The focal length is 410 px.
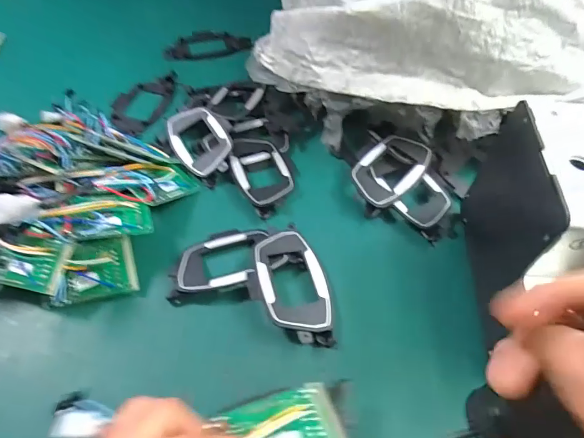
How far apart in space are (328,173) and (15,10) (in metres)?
0.733

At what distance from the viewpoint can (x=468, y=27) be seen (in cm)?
38.1

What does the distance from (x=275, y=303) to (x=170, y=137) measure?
0.803ft

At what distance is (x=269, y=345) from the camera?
0.349m

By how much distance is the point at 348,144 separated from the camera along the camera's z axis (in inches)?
19.48

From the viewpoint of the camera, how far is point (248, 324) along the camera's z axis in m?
0.355

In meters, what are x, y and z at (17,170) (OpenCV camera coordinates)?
(-0.270, -0.047, 0.398)

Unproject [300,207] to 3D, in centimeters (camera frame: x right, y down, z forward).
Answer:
(0.9, -1.2, 42.9)

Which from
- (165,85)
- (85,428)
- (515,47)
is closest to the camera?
(85,428)

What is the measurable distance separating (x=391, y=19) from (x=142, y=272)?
33.3cm

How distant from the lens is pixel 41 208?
320 millimetres

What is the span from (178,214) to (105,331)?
0.129 meters

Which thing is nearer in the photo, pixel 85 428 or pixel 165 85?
pixel 85 428

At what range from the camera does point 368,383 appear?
0.311 metres

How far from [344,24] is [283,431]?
369mm

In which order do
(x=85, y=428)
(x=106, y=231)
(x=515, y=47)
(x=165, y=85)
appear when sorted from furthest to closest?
1. (x=165, y=85)
2. (x=515, y=47)
3. (x=106, y=231)
4. (x=85, y=428)

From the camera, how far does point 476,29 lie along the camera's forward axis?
382mm

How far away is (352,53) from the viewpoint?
1.390ft

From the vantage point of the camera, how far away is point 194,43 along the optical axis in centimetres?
60.7

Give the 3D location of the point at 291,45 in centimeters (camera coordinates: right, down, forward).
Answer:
(-0.1, -19.9, 46.6)

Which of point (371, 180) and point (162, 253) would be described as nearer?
point (162, 253)

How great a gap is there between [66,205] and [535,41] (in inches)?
18.30

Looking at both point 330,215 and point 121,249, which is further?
point 330,215
